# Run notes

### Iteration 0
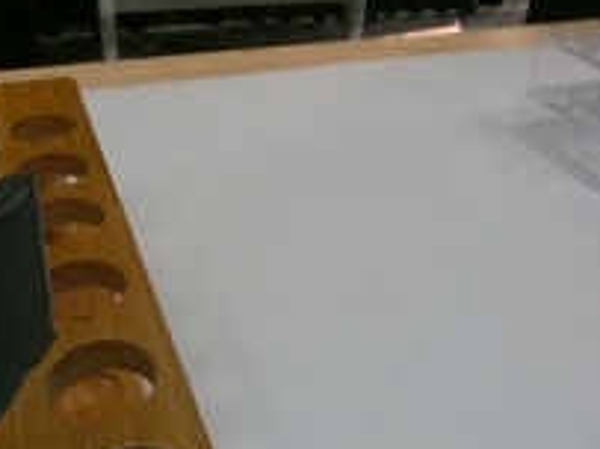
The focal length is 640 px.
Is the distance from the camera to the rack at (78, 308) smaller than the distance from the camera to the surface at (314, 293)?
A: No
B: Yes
B


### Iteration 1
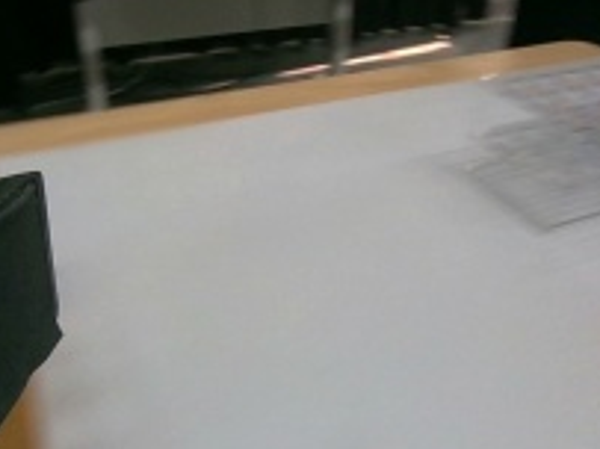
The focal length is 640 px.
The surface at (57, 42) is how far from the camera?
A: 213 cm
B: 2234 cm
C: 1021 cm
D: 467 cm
A

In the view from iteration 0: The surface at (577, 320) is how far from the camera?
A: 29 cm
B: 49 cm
A

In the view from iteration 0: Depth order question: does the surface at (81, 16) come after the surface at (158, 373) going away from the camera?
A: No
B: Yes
B

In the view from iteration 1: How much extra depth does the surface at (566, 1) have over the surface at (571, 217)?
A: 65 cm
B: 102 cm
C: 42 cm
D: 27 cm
B

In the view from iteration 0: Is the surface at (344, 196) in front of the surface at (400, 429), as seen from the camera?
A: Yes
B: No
B

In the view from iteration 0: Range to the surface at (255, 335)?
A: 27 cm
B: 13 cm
A

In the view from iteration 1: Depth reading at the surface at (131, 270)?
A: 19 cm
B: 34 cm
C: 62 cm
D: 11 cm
B

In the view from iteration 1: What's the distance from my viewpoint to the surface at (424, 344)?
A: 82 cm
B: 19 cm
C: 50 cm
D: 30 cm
D

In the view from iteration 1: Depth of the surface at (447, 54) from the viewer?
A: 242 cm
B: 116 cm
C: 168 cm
A

